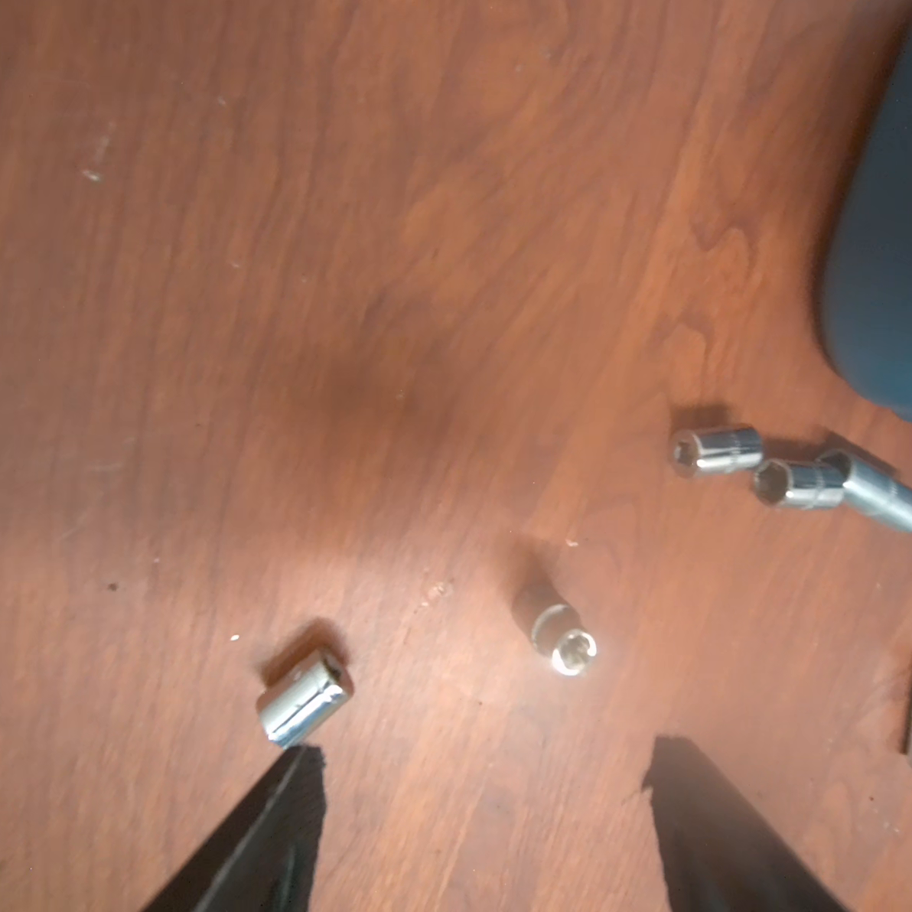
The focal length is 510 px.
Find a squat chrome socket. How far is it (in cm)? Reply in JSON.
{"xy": [720, 451], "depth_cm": 16.7}
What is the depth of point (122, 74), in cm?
11.8
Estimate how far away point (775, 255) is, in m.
0.179
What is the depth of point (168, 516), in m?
0.135
